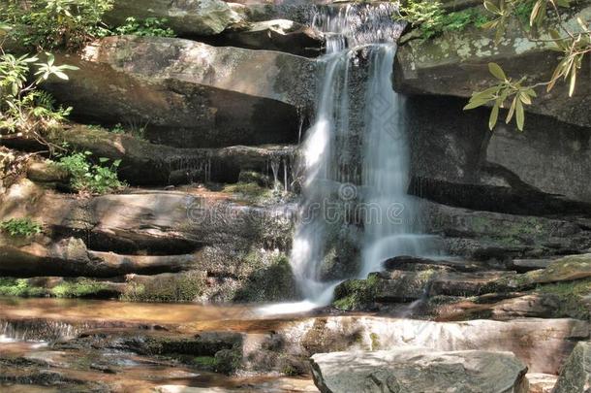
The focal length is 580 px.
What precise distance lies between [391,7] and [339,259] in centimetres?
554

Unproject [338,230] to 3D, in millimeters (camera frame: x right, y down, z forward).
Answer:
(615, 483, 8305)

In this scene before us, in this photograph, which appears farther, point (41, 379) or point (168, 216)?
point (168, 216)

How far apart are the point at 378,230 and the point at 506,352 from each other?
5018 mm

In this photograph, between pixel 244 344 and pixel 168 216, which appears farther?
pixel 168 216

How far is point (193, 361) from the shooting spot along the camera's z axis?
5.00m

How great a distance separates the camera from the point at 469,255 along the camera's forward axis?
296 inches

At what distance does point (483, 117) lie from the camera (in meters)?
8.71

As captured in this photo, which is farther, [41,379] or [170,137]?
[170,137]

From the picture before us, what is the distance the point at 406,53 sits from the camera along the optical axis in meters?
8.46

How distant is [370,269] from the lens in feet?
26.0

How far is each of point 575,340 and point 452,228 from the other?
149 inches

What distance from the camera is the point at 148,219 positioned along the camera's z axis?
801cm

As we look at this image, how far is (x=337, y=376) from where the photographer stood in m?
3.42

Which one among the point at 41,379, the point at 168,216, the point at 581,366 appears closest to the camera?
the point at 581,366

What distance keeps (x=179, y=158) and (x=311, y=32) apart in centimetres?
338

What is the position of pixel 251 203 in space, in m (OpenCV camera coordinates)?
(-0.62, 0.10, 8.21)

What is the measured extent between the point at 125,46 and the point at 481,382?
8312mm

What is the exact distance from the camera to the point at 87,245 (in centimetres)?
812

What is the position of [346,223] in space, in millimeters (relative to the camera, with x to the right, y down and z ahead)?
(738, 394, 8453)

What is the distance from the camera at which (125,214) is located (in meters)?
8.07

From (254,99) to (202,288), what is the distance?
3.37 metres

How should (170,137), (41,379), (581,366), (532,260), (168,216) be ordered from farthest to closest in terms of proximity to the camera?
(170,137) → (168,216) → (532,260) → (41,379) → (581,366)
